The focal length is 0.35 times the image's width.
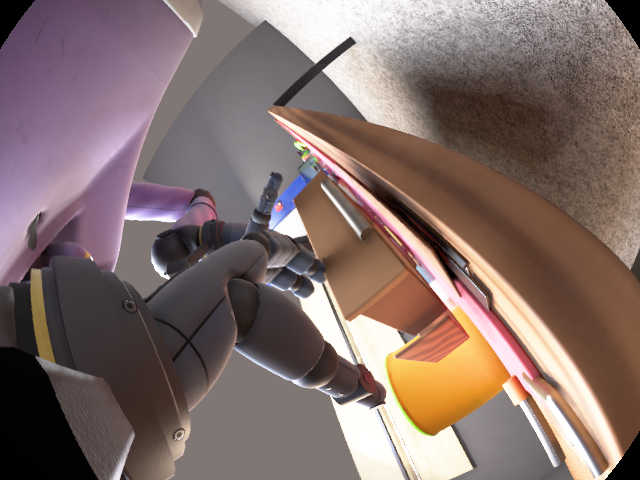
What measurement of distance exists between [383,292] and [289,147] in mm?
2497

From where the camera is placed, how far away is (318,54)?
1595 mm

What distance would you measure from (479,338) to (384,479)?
179.9 centimetres

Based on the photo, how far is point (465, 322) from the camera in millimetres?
449

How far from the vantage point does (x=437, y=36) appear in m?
0.57

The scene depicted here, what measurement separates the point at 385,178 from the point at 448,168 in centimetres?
5.1

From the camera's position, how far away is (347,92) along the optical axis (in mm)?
2029

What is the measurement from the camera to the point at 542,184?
693 millimetres

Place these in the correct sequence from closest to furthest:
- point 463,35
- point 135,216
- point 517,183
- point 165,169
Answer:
point 517,183 < point 135,216 < point 463,35 < point 165,169

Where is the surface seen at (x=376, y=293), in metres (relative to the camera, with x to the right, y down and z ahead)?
(0.034, 0.033, 0.131)

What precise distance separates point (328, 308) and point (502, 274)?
2.48m

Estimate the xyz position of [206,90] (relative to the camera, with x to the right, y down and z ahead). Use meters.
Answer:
(-1.154, -1.520, 1.725)

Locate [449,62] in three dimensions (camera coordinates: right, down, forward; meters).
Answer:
(0.577, -0.791, 0.659)

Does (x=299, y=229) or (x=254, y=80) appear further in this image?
(x=254, y=80)

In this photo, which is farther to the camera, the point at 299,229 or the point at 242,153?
the point at 242,153

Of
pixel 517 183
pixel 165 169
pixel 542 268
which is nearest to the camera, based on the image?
pixel 542 268

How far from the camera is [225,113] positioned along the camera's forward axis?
1.93 metres

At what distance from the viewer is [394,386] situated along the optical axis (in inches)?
18.62

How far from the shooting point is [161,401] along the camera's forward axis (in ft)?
0.09

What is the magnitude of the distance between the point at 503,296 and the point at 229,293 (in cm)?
12.7

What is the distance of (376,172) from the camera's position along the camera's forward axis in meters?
0.17

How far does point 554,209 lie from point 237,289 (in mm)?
141

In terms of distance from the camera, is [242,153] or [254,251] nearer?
[254,251]
